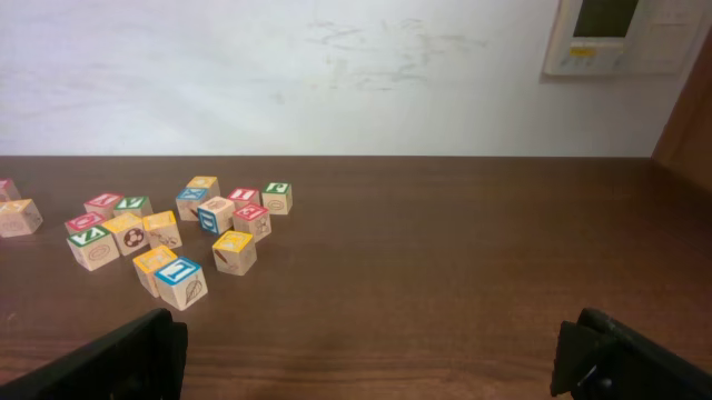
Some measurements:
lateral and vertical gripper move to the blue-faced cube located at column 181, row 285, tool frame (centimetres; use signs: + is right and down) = [-15, 12]
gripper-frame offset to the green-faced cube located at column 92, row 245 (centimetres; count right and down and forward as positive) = [-26, 12, 23]
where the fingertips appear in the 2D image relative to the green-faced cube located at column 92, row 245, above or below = below
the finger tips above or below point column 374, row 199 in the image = below
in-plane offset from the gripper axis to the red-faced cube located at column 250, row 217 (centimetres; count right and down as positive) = [-11, 11]
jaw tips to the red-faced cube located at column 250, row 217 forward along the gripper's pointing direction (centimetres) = 28
